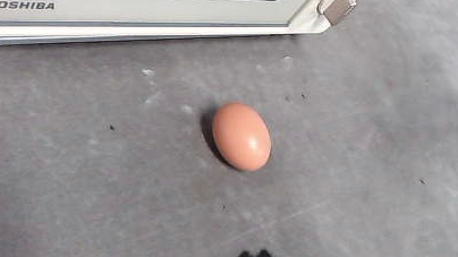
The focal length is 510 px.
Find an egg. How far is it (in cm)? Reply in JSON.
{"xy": [242, 137], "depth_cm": 40.4}
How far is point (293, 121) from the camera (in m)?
0.498
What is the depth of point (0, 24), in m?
0.329
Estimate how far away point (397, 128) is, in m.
0.595
